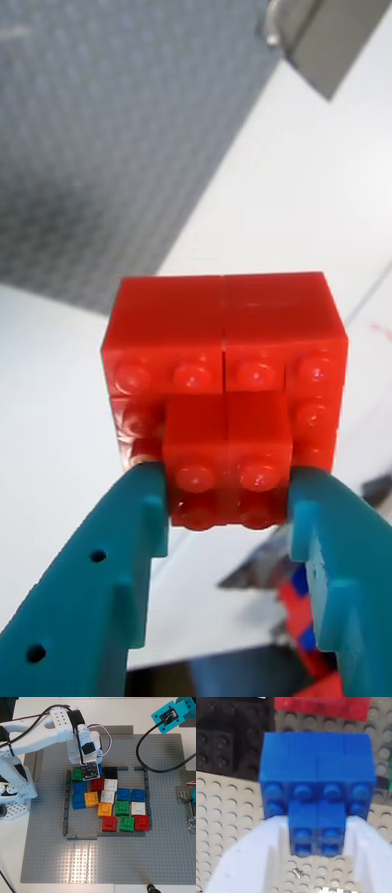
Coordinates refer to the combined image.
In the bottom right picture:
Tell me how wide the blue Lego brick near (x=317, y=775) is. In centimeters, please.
3.3
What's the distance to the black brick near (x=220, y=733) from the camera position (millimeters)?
133
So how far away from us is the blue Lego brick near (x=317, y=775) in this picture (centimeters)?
11.4
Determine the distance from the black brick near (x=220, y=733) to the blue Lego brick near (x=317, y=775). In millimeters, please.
41
